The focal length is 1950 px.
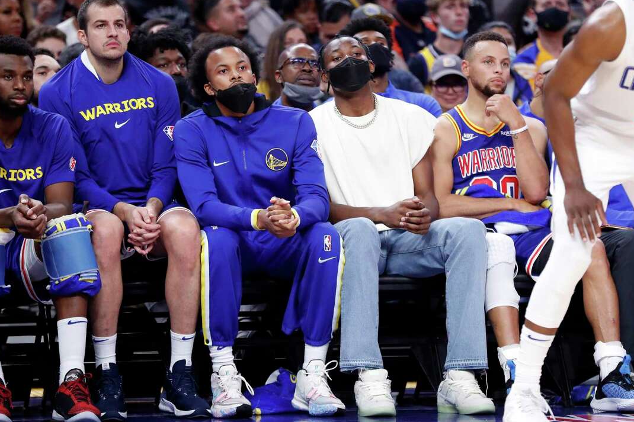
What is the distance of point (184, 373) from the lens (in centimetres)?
879

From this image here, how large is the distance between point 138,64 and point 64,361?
239 centimetres

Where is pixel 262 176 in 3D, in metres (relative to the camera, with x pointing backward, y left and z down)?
(-9.60, 0.27, -0.17)

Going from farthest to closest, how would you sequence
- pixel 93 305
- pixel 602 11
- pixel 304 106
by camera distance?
pixel 304 106 > pixel 93 305 > pixel 602 11

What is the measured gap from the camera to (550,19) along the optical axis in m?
15.8

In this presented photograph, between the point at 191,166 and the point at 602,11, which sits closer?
the point at 602,11

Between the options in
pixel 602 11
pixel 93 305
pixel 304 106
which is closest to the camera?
pixel 602 11

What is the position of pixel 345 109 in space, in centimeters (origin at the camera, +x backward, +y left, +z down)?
(-1029, -15, -53)

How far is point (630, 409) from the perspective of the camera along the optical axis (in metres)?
8.49

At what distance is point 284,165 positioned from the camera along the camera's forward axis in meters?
9.64

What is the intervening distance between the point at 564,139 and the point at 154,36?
5.21 meters

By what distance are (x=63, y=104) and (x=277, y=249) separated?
4.73ft

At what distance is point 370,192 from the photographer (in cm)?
999

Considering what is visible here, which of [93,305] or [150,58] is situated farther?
[150,58]

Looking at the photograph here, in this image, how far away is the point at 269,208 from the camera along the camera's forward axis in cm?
885

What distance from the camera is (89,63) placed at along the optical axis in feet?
33.3

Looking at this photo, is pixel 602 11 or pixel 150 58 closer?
pixel 602 11

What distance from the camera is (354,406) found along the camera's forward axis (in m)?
9.47

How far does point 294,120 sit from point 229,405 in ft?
6.16

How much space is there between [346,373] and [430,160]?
1.35 meters

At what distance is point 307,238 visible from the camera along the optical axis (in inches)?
356

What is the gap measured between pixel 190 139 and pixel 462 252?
1.49 m

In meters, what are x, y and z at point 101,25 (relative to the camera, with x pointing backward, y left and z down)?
(-10.10, 1.11, -0.96)
